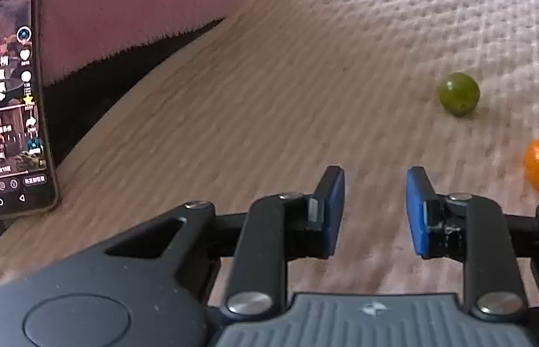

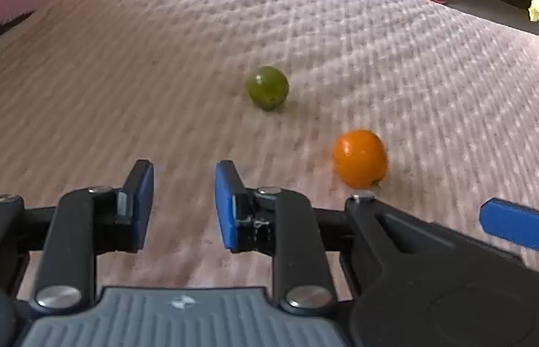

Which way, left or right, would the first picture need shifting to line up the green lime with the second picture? Left
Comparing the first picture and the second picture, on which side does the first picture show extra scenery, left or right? Left
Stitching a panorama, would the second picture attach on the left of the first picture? No
